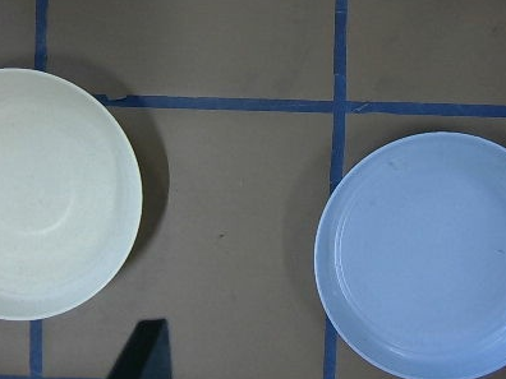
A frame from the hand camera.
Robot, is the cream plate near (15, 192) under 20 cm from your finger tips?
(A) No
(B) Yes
(A) No

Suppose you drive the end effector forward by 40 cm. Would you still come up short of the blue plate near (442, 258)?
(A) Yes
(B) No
(B) No

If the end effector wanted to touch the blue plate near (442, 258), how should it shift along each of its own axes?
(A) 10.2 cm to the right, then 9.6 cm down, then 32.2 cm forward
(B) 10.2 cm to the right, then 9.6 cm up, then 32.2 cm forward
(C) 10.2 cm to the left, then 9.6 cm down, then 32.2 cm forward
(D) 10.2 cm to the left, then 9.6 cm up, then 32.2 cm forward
(A) 10.2 cm to the right, then 9.6 cm down, then 32.2 cm forward

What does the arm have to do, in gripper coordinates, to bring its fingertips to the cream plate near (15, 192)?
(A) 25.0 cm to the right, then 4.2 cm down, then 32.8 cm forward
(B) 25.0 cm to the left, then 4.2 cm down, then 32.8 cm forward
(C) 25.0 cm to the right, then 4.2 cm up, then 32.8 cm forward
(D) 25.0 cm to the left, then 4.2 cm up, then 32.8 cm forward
(B) 25.0 cm to the left, then 4.2 cm down, then 32.8 cm forward

